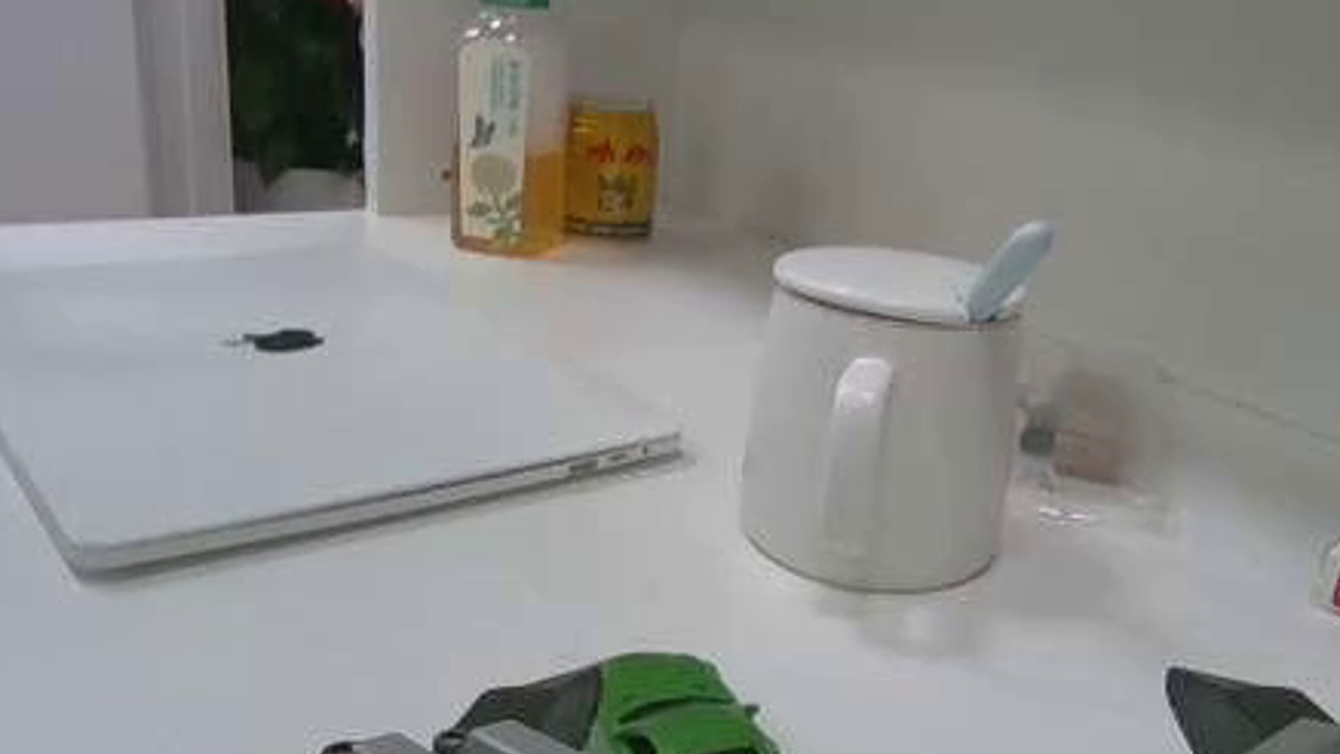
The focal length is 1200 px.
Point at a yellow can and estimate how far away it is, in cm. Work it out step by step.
Position in the image: (614, 133)
Opposite edges: (607, 235), (616, 101)
Span in pixels = √((616 - 607)² + (235 - 101)²) = 134 px
Real span ≈ 8.5 cm
Depth = focal length × real span / span in pixels = 1200 × 8.5 / 134 = 76.1 cm
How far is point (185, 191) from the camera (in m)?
1.995
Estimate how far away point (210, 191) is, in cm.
202.3
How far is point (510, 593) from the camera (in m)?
0.363
